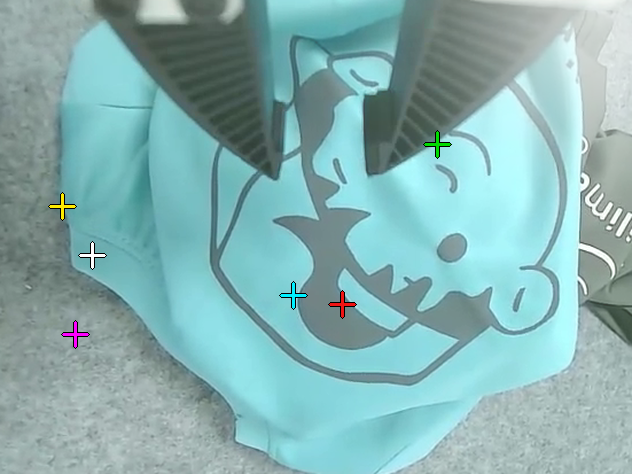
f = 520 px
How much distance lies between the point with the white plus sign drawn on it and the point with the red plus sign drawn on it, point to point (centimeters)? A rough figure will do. 11 centimeters
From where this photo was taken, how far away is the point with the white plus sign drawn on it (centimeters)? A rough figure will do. 22 centimeters
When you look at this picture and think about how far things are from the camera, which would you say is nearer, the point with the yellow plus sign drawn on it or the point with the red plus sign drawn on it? The point with the red plus sign drawn on it
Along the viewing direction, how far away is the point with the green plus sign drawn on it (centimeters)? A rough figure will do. 17 centimeters
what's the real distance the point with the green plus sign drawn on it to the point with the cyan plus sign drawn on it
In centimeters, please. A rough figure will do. 7 centimeters
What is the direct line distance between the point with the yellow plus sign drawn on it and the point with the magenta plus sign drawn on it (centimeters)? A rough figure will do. 7 centimeters
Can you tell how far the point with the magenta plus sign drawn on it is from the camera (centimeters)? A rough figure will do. 26 centimeters
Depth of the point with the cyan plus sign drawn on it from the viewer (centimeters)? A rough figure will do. 19 centimeters
